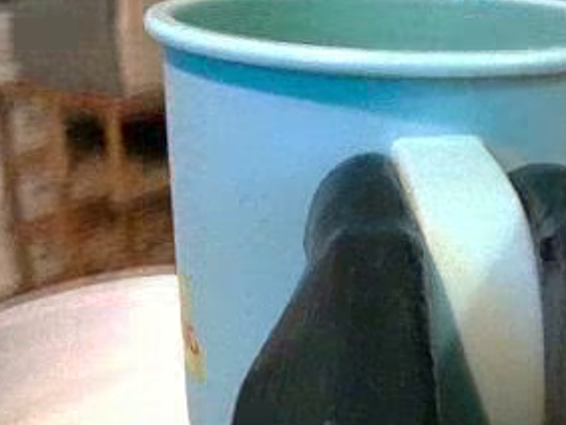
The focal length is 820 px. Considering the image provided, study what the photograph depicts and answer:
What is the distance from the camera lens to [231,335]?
0.431 ft

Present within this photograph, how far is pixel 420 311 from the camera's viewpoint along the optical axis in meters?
0.07

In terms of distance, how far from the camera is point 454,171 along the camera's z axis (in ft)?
0.29

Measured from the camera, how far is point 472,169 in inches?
3.50

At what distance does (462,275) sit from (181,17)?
0.306 feet

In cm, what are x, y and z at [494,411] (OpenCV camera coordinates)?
(2.0, 1.8, 7.5)

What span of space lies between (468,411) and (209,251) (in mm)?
63

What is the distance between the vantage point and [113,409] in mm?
281

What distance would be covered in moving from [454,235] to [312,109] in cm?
3.7

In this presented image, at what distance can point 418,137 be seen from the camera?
10.5cm

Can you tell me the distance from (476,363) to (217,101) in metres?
0.06

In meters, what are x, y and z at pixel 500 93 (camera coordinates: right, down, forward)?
(0.028, -0.016, 0.103)

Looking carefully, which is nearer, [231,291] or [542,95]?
[542,95]

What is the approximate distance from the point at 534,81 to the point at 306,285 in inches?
1.92

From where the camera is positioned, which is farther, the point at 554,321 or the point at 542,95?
the point at 542,95

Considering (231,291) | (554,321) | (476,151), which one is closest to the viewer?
(554,321)

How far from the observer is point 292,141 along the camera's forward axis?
0.363 ft

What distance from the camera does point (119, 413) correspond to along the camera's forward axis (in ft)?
0.92

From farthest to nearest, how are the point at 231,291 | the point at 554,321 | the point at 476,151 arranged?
the point at 231,291, the point at 476,151, the point at 554,321

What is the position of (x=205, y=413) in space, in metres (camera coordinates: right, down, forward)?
(-0.013, 0.034, 0.145)

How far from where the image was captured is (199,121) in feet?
0.40
